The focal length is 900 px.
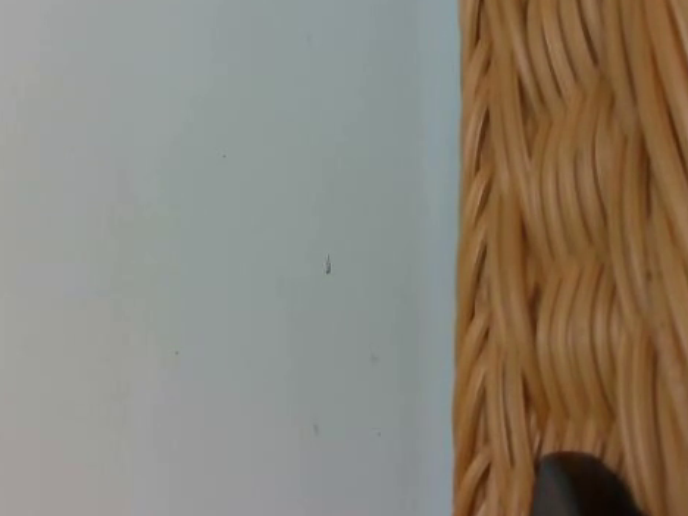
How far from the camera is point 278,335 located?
0.31m

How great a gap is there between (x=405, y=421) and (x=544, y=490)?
22.1 centimetres

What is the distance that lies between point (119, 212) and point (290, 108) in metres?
0.08

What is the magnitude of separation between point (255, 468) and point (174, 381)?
0.135ft

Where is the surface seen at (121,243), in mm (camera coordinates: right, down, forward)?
(-72, -5, 290)

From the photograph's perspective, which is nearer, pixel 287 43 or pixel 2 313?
pixel 2 313

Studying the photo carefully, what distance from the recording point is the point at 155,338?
0.29 metres

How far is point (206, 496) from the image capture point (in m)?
0.29

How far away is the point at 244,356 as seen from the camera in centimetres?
30.7

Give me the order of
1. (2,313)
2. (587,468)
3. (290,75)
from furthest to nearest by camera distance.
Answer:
(290,75) > (2,313) > (587,468)

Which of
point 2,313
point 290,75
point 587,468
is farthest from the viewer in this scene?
point 290,75

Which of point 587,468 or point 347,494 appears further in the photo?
point 347,494

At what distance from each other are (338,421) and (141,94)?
0.13m

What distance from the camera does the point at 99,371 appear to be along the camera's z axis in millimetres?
279

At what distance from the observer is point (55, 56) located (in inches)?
11.34

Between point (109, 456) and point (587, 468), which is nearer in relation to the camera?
point (587, 468)

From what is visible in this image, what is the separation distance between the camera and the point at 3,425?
0.854 feet

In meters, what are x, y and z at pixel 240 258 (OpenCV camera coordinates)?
(-0.036, 0.000, 0.314)

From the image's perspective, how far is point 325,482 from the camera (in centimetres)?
31.2

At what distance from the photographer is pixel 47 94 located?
0.934 ft

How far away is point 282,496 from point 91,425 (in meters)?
0.07

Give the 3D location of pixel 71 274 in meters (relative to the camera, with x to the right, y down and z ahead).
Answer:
(-0.085, 0.005, 0.279)

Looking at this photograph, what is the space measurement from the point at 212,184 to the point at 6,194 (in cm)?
7.0
